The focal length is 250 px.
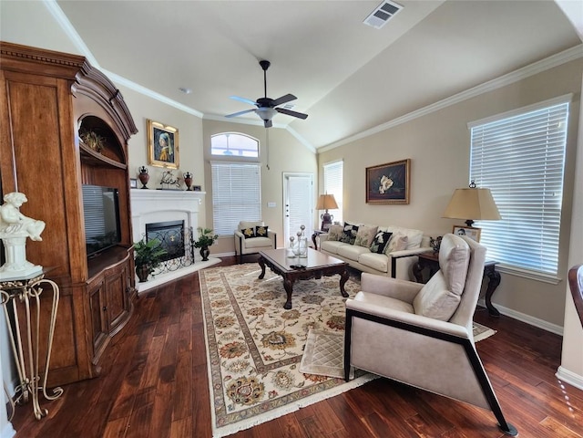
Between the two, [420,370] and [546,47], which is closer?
[420,370]

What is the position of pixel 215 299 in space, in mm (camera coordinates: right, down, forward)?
(-1036, 1098, 3396)

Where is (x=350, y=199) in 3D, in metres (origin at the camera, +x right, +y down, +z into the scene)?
(1.35, -0.45, 5.75)

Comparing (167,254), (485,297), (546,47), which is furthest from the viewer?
(167,254)

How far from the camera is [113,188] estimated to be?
3.04 m

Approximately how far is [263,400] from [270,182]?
5187mm

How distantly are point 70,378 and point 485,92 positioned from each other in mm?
5026

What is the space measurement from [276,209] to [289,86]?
3.07 metres

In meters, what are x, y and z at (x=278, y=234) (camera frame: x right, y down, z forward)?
(-0.35, 0.42, 6.60)

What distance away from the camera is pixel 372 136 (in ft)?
16.4

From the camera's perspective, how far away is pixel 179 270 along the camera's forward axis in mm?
4586

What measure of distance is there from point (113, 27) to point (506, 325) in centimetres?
538

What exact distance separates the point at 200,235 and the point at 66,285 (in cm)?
367

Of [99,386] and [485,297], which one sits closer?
[99,386]

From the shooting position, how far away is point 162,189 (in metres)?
4.55

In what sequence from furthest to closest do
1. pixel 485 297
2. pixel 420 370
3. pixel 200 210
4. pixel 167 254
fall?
pixel 200 210, pixel 167 254, pixel 485 297, pixel 420 370

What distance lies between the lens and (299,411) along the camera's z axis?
5.22 ft

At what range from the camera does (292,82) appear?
13.3 ft

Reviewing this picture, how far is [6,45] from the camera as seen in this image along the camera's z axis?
4.99ft

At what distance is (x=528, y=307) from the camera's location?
8.84 feet

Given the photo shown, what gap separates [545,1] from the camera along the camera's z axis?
209cm

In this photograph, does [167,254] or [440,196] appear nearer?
[440,196]

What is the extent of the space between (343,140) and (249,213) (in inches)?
113
